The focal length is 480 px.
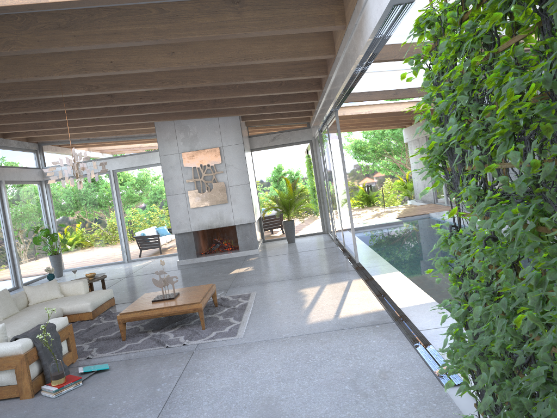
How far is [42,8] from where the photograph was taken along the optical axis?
3.98m

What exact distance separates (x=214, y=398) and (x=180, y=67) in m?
4.16

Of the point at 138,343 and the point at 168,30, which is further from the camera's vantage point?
the point at 138,343

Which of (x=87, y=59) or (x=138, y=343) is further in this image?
(x=87, y=59)

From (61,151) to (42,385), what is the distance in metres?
10.5

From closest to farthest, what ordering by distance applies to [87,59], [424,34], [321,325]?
[424,34], [321,325], [87,59]

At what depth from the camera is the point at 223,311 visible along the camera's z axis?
6609mm

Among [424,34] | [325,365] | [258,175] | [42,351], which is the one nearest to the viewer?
[424,34]

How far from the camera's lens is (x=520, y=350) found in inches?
71.1

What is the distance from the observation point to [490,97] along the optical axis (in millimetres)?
1875

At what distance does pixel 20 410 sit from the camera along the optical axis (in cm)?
424

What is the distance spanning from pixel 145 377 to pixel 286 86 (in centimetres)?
562

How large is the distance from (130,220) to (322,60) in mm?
8581

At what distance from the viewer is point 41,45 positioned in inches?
199

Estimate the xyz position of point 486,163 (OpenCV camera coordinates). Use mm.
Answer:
(877, -191, 2034)

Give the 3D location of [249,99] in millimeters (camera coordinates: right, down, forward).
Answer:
(-585, -2205, 9704)

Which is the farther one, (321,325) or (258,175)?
(258,175)

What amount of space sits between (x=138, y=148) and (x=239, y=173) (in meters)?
3.82

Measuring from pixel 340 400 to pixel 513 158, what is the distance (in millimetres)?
2561

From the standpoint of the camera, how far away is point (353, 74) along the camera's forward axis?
553cm

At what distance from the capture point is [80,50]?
622cm

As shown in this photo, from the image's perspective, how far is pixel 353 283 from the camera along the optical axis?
711 centimetres

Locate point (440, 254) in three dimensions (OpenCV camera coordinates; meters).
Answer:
(2.89, 0.82, 8.58)
